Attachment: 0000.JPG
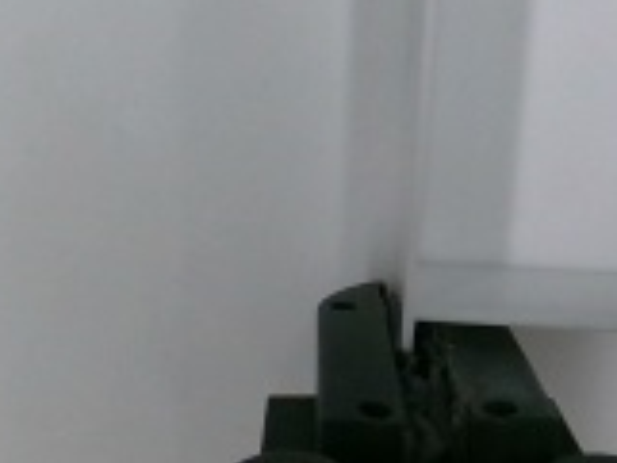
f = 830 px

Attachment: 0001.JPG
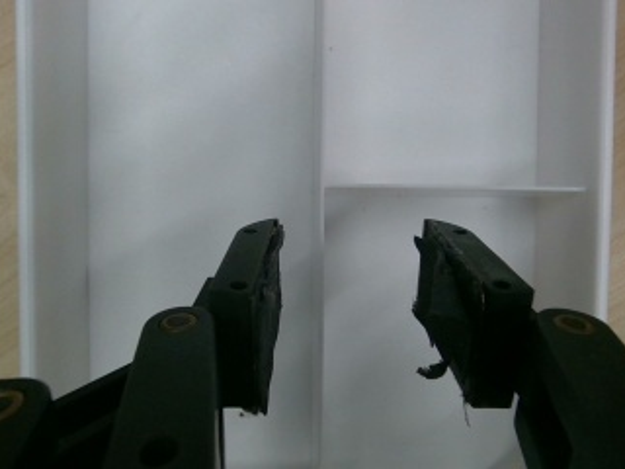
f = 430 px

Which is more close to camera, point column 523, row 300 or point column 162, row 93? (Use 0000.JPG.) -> point column 523, row 300
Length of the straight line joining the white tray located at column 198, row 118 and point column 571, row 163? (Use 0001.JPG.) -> 12 centimetres
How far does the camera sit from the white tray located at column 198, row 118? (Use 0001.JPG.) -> 14 centimetres
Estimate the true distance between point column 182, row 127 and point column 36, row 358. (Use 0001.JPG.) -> 8 centimetres
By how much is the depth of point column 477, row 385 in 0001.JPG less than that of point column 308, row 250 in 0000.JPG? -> 7 centimetres
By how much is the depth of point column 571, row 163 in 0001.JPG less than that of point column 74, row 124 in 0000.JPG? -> 2 centimetres
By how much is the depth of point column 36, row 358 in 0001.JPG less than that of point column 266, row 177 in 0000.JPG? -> 4 centimetres
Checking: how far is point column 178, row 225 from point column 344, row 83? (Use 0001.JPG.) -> 7 centimetres
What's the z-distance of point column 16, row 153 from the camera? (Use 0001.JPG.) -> 14 centimetres
